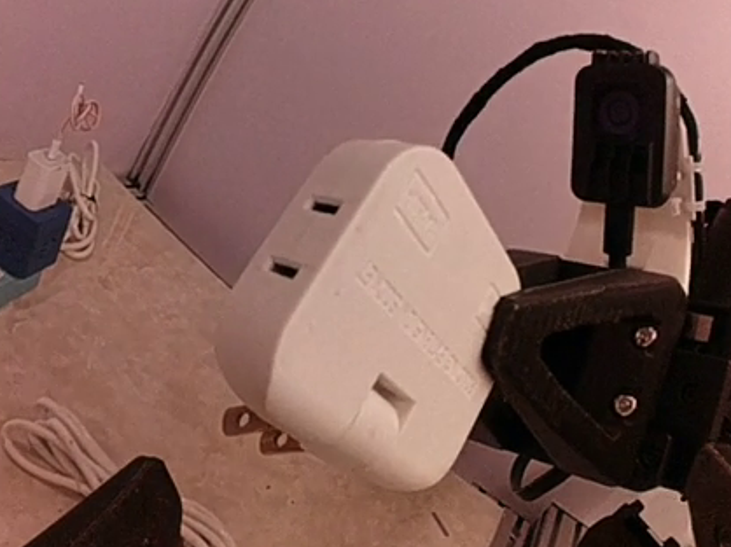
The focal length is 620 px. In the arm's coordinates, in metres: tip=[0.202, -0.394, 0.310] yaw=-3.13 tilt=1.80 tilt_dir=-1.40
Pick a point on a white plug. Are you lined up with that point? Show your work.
White plug: at (354, 334)
Where the gripper would land if lowered vertically: below the picture
Offset right in the picture ~ -0.024 m
Offset up in the picture ~ 0.008 m
Picture right, in the arm's axes = (cos(yaw), sin(yaw)) = (cos(-3.13), sin(-3.13)) = (-1.000, -0.012)
Picture up, in the arm's axes = (-sin(yaw), cos(yaw)) = (0.012, -1.000)
Move = offset right * picture right + offset up * picture up = -0.024 * (-1.000, -0.012) + 0.008 * (0.012, -1.000) = (0.024, -0.008) m
New position = tip + move = (0.202, -0.394) + (0.024, -0.008) = (0.226, -0.402) m
Length of the move = sqrt(0.024**2 + (-0.008)**2) = 0.025 m
Lined up (within 0.02 m)? 0.025 >= 0.02, so no
